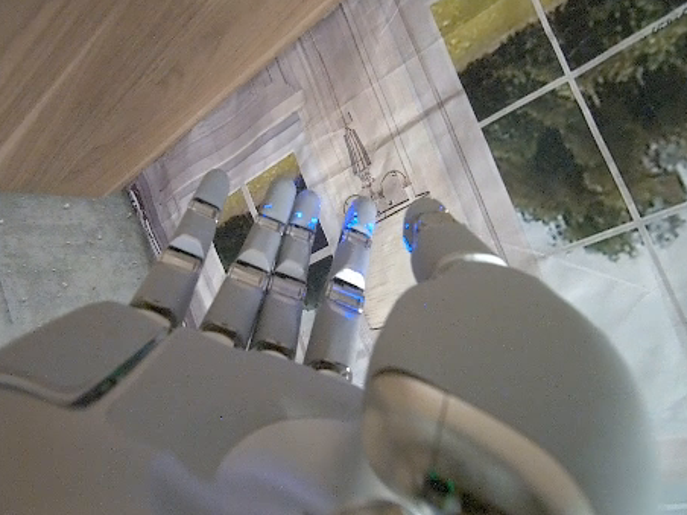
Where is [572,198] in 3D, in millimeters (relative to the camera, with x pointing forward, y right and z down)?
(329, 199, -48)

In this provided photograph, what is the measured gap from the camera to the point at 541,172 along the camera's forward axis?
0.34 metres

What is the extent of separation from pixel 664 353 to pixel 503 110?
0.23 meters

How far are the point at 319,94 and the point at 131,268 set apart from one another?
15.93 inches

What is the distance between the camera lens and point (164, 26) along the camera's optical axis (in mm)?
298

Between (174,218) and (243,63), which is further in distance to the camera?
(174,218)

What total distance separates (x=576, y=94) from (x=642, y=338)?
0.651 feet

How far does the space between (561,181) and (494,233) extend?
2.58 inches

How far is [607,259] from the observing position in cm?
32.1

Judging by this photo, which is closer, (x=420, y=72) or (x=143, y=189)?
(x=420, y=72)

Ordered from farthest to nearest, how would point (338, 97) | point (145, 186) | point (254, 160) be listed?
point (145, 186)
point (254, 160)
point (338, 97)

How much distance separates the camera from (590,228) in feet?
1.06

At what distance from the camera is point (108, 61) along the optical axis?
30.1cm

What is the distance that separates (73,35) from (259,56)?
18.5 centimetres

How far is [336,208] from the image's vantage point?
409mm

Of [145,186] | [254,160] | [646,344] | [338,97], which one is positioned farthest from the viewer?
[145,186]

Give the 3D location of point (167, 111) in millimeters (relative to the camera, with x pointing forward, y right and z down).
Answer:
(404, -220, -168)

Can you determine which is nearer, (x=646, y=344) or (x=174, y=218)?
(x=646, y=344)

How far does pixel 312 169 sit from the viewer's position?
16.46 inches

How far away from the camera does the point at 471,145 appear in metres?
0.36

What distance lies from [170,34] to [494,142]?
322 mm

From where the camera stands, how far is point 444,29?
1.185ft

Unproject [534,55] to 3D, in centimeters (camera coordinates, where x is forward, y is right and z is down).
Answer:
(33.7, 16.9, -16.8)
